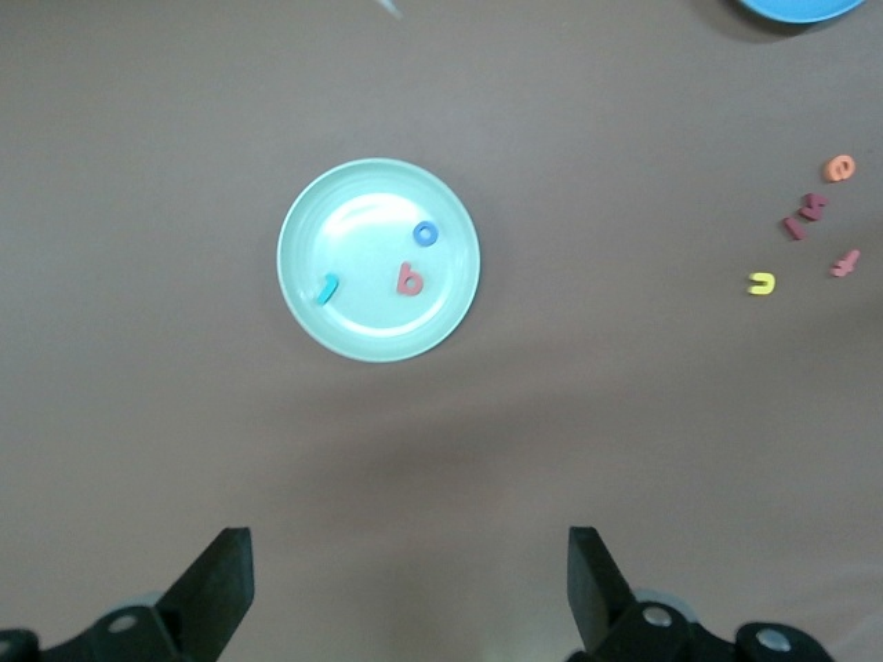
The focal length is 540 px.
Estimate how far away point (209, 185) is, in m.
0.53
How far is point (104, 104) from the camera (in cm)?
50.9
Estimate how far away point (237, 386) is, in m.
0.56
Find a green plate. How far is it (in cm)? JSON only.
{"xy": [378, 258], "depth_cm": 54.4}
